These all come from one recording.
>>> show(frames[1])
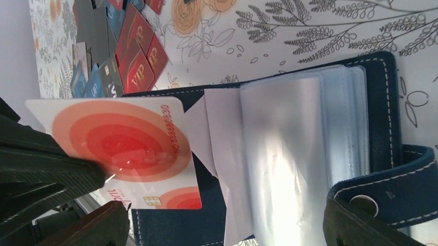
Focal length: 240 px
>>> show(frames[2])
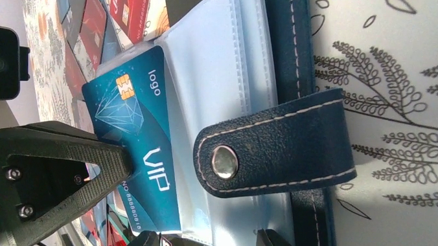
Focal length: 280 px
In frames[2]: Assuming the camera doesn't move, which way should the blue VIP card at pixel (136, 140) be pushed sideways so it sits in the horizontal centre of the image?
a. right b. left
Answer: a.
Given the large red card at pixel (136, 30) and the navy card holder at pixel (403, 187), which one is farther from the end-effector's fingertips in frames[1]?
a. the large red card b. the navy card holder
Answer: a.
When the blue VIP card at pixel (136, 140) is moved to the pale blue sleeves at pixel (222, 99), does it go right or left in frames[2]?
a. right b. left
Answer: a.
